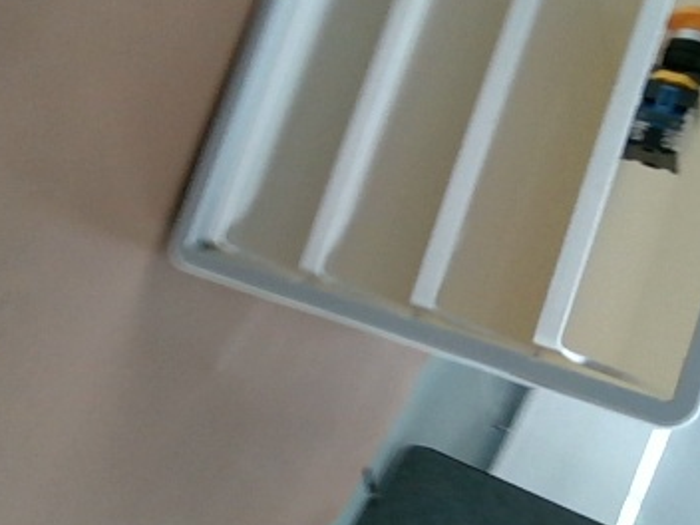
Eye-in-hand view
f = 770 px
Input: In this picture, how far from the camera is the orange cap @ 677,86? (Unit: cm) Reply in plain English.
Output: The distance from the camera to the orange cap @ 677,86 is 37.4 cm.
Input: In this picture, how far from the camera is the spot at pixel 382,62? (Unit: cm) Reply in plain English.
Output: The distance from the camera to the spot at pixel 382,62 is 42.3 cm.
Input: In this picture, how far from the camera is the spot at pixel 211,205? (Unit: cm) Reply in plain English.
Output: The distance from the camera to the spot at pixel 211,205 is 44.5 cm.
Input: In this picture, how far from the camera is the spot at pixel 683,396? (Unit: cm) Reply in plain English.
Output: The distance from the camera to the spot at pixel 683,396 is 31.5 cm.
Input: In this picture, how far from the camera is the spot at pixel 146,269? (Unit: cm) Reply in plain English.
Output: The distance from the camera to the spot at pixel 146,269 is 45.0 cm.
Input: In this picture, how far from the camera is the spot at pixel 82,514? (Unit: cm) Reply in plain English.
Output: The distance from the camera to the spot at pixel 82,514 is 46.5 cm.
